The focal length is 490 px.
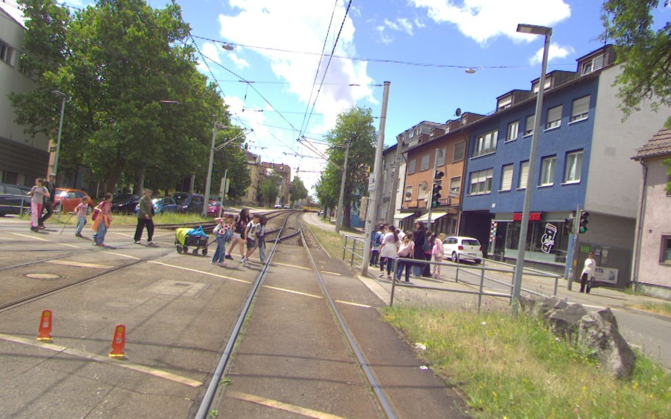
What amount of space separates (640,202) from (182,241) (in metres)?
22.3

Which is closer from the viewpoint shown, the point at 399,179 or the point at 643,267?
the point at 643,267

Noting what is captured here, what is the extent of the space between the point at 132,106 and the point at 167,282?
3156cm

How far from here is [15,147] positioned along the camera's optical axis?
38.5 m

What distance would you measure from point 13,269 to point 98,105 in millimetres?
34414

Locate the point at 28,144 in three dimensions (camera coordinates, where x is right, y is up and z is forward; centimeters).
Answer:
(-2523, 514, 4134)

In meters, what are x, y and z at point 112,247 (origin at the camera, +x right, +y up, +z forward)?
(-6.39, -1.06, 14.22)

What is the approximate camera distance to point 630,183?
24290 mm

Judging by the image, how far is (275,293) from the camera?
9471 millimetres

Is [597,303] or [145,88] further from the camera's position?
[145,88]

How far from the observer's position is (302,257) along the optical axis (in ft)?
58.8

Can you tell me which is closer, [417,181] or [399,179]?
[417,181]

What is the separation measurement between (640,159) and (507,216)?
1152 centimetres

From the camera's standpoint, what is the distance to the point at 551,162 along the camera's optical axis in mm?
27524

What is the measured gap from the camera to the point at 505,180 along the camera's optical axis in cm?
3202

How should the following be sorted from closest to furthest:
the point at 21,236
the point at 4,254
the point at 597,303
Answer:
the point at 4,254 < the point at 21,236 < the point at 597,303

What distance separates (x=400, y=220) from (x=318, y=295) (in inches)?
1730

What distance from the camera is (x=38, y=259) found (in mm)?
10272

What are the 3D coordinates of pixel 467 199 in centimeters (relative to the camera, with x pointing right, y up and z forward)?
(1016, 71, 3734)

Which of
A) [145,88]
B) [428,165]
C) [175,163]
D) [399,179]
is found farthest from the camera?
[399,179]

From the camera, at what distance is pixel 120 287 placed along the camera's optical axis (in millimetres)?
8333

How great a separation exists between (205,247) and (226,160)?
2366 inches

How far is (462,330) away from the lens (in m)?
7.11
